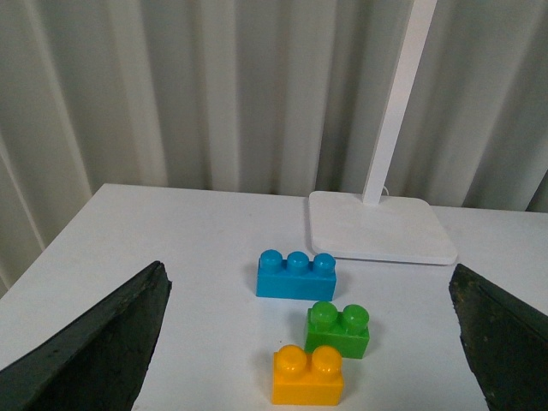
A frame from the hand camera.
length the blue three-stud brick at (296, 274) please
I'd say 0.093 metres.

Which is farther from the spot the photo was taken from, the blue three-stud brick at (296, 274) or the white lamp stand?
I'd go with the white lamp stand.

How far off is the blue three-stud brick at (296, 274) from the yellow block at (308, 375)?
Straight line: 0.126 metres.

